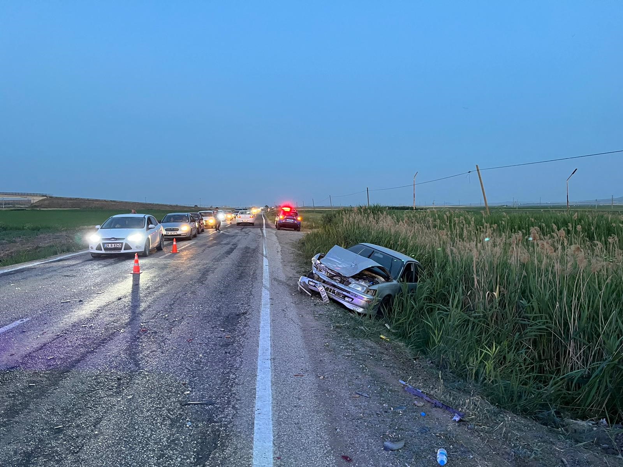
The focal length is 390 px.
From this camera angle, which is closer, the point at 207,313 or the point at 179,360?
the point at 179,360

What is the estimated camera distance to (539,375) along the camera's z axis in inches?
198

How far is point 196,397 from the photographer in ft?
12.7

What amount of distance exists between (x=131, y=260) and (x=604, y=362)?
1315 centimetres

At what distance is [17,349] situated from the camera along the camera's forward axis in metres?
4.97

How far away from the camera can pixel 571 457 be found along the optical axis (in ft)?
10.5

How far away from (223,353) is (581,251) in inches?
212

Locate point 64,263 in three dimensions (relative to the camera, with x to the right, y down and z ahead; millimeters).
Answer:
(-7957, 972, 12555)

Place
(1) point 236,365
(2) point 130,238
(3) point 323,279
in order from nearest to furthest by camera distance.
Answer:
(1) point 236,365
(3) point 323,279
(2) point 130,238

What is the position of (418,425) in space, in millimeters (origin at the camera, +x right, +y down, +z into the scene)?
(974, 1747, 3551)

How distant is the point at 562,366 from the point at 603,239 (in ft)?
21.7

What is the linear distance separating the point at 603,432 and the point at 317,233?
17.3 m

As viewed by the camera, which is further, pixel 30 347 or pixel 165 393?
pixel 30 347

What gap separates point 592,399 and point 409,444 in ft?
8.58

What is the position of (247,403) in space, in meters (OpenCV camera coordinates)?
(-0.63, 1.65, 3.78)

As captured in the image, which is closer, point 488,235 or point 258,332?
point 258,332

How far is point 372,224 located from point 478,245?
8285 mm

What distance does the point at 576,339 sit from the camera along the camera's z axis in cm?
484

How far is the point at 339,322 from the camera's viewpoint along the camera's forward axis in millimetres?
6922

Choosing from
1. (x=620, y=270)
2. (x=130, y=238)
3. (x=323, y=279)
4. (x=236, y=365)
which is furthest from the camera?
(x=130, y=238)

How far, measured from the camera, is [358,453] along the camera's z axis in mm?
3057

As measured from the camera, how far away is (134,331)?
5832mm

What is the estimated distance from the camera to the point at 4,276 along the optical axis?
1002cm
